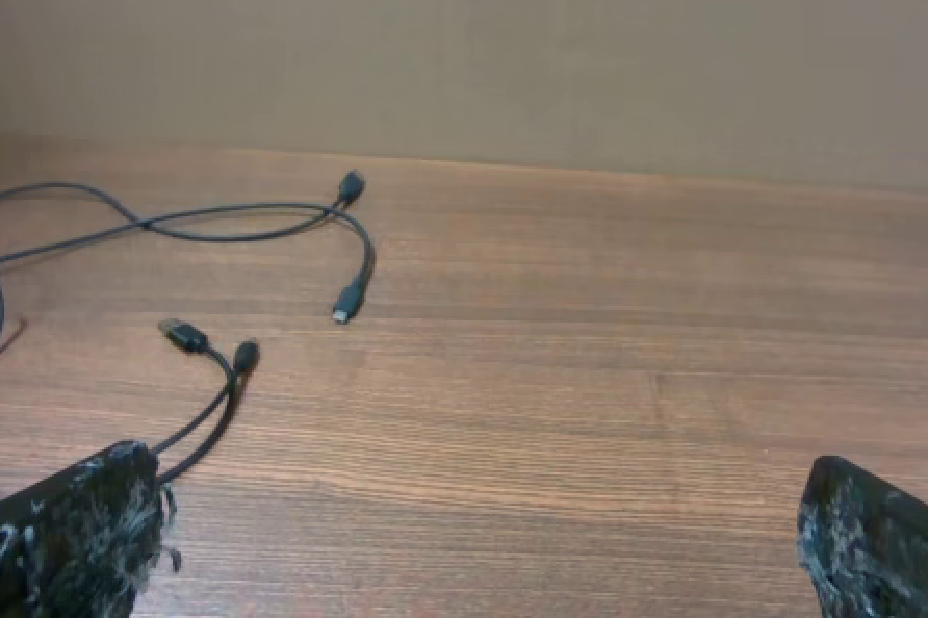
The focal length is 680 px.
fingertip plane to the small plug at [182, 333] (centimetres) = 25.1
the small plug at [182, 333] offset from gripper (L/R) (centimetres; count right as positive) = -17.5
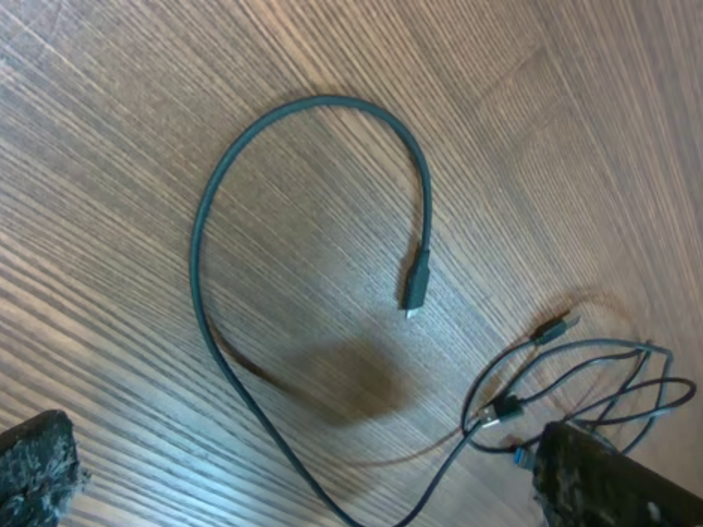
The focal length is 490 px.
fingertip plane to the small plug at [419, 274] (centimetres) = 15.6
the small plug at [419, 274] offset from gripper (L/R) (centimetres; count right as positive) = 5.6
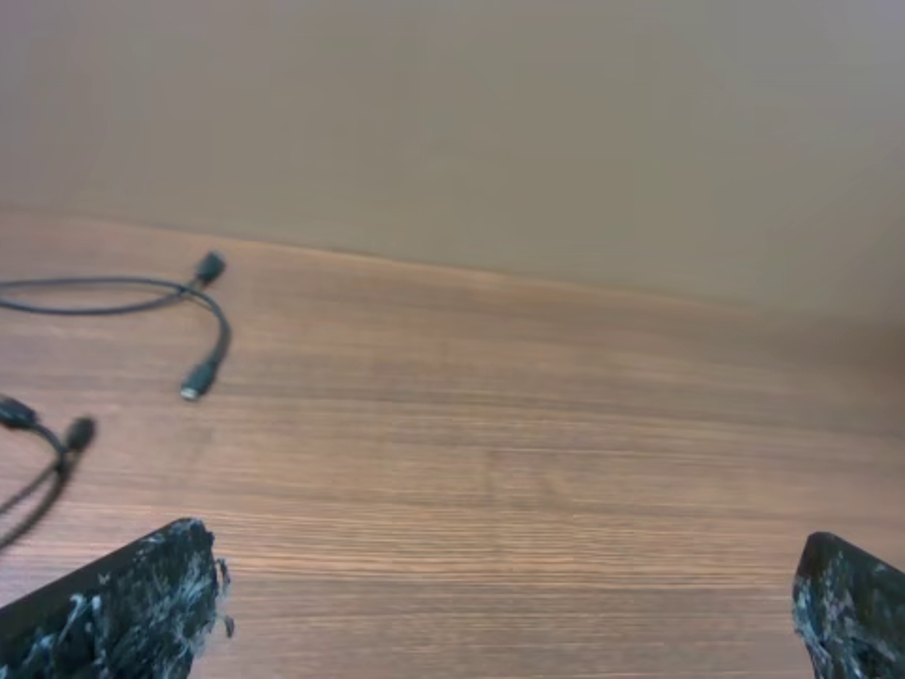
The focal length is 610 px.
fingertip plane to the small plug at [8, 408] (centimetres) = 20.8
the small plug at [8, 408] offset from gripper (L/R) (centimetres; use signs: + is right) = -27.5
